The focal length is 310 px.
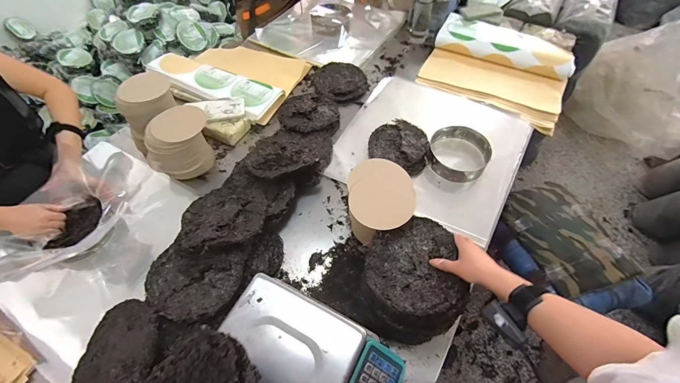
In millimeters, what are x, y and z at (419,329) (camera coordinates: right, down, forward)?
(148, 255, 576)

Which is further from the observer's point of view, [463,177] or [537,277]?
[537,277]

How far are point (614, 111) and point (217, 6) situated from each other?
2.294 m

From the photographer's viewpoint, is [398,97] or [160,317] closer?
[160,317]

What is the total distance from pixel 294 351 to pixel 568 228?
92.2 cm

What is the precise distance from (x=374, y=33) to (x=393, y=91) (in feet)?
1.211

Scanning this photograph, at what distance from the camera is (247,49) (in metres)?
1.268

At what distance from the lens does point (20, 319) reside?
0.664m

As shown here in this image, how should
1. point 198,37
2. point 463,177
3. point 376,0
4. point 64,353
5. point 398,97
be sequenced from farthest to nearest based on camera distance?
point 198,37, point 376,0, point 398,97, point 463,177, point 64,353

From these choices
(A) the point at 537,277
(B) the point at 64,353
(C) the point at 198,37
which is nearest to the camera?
(B) the point at 64,353

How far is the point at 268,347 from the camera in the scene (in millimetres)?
521

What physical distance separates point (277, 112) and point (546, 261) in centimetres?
95.3

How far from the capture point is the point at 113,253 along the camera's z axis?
80.9cm

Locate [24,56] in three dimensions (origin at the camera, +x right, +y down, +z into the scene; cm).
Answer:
(-188.0, -80.6, 185.2)

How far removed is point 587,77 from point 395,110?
146.4 centimetres

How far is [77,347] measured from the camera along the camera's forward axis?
0.645 meters

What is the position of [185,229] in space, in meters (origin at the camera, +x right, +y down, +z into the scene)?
(-0.347, 0.085, 0.697)

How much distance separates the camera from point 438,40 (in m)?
1.222

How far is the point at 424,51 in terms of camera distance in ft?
4.083

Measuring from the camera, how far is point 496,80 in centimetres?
112.4

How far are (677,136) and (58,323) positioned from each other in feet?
8.339

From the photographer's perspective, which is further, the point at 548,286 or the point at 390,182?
the point at 548,286

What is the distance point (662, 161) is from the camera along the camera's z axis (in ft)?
5.254
